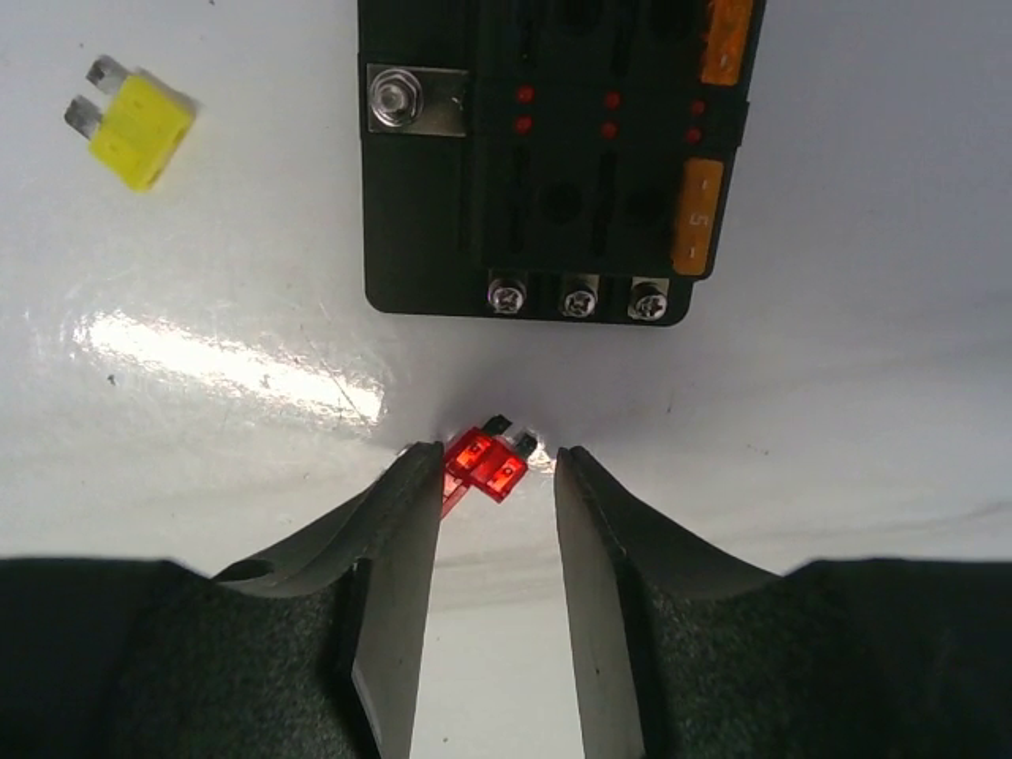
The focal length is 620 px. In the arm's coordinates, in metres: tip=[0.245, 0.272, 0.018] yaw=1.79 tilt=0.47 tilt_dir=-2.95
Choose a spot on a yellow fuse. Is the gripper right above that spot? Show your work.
Yellow fuse: pixel (146, 122)
Going straight down, the gripper lands at: (486, 456)
Offset right in the picture: about -0.064 m
Offset up in the picture: about 0.076 m
Picture right, in the arm's axes = (cos(yaw), sin(yaw)) = (cos(1.79), sin(1.79)) = (-0.217, 0.976)
Picture up, in the arm's axes = (-sin(yaw), cos(yaw)) = (-0.976, -0.217)
Move = offset right * picture right + offset up * picture up = -0.064 * (-0.217, 0.976) + 0.076 * (-0.976, -0.217) = (-0.060, -0.079) m
Goal = tip + move = (0.245, 0.272) + (-0.060, -0.079) = (0.185, 0.193) m
Length of the move = sqrt((-0.060)^2 + (-0.079)^2) = 0.099 m
Lined up (within 0.02 m)? 0.099 >= 0.02, so no
